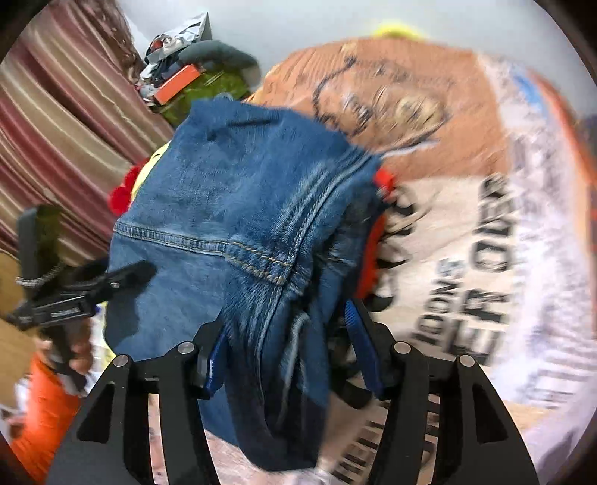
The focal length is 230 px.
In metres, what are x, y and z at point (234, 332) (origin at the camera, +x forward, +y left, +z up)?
(0.099, 0.026, -0.040)

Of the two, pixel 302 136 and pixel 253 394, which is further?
pixel 302 136

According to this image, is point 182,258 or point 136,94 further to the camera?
point 136,94

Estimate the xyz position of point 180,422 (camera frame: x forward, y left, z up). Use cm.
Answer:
(4.1, 2.9, -4.6)

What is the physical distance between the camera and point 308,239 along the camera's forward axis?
0.361ft

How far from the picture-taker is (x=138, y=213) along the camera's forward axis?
0.553 feet

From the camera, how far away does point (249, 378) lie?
9.6 centimetres

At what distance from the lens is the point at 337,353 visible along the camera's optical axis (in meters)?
0.157

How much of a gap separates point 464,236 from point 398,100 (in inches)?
9.57

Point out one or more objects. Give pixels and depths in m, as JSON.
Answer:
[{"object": "printed orange sack", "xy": [447, 178], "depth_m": 0.201}]

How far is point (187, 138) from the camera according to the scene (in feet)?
0.611

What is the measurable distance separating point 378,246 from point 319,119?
0.720ft

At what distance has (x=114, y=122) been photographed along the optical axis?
3.348 ft

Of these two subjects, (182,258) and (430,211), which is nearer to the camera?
(182,258)

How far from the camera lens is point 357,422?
118 millimetres

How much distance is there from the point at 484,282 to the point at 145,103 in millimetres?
1790

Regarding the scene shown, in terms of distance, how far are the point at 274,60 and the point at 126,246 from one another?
4.685 ft

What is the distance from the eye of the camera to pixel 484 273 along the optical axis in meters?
0.125
